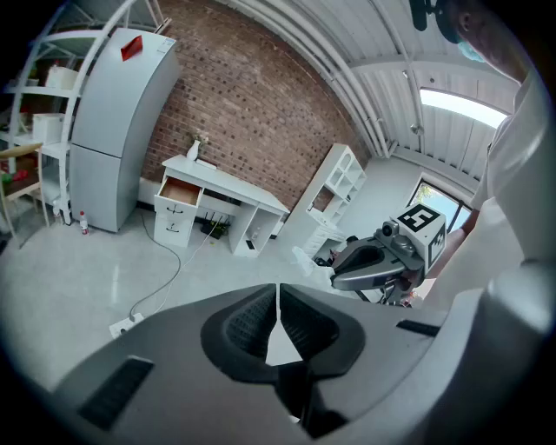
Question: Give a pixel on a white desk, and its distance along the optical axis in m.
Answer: x=221, y=186, 1.1 m

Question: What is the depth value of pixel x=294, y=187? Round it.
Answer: 2.3 m

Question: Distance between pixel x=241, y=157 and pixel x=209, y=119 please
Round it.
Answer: 0.6 m

